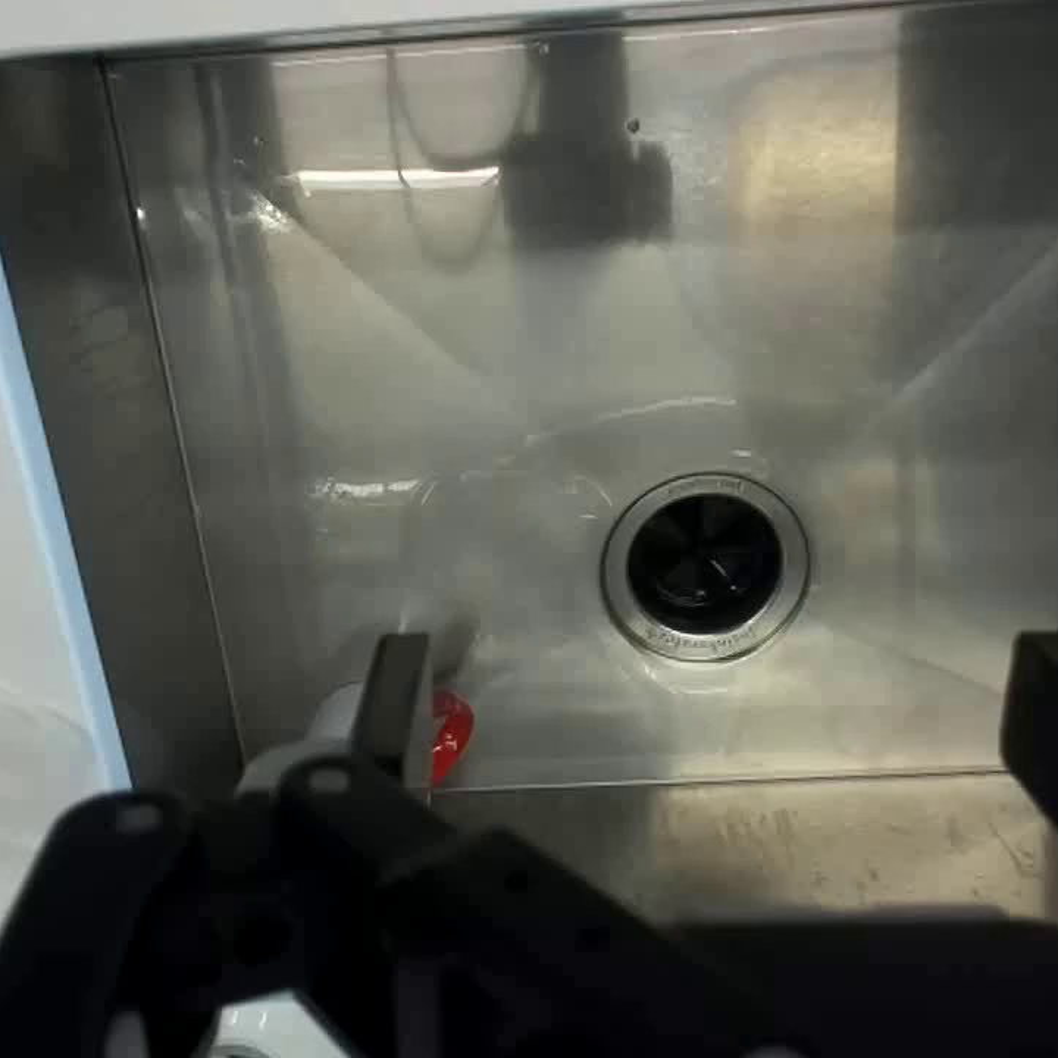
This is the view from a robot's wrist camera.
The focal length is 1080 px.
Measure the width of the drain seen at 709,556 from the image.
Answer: 0.116 metres
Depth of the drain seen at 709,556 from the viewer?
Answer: 0.611 metres
